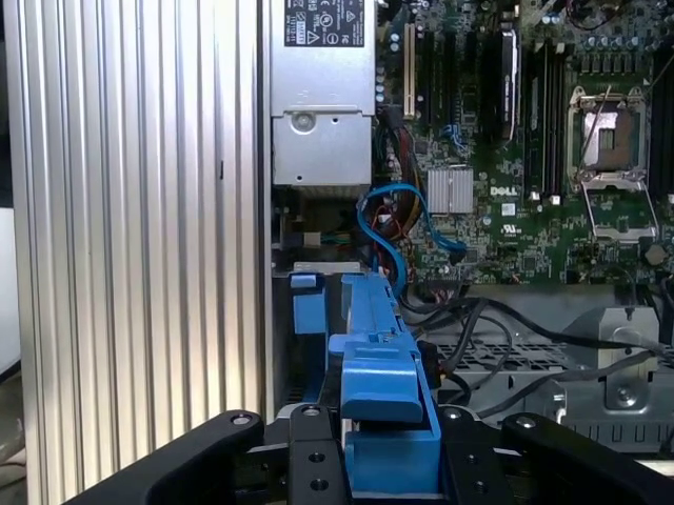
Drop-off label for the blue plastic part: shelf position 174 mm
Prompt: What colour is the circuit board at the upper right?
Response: The circuit board is green.

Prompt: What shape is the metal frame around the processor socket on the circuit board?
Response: Roughly square

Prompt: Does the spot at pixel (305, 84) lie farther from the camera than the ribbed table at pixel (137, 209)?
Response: no

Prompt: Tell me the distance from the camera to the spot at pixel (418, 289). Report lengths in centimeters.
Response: 41.9cm

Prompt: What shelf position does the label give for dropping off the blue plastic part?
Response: The label gives a shelf position of 174 mm.

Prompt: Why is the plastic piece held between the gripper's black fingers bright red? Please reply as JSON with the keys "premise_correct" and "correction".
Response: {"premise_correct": false, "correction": "The plastic piece between the black fingers is blue, not red."}

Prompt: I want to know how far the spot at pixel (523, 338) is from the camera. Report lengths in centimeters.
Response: 42.8cm

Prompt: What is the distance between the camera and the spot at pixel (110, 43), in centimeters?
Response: 42.1cm

